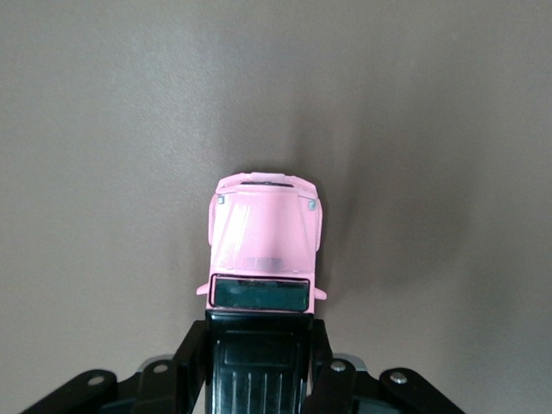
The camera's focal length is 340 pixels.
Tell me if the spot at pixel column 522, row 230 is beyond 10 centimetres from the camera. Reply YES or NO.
YES
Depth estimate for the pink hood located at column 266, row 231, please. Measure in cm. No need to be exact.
14 centimetres
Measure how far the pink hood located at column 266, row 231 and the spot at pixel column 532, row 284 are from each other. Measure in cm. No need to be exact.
16 centimetres
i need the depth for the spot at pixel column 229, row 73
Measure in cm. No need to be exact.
16 centimetres
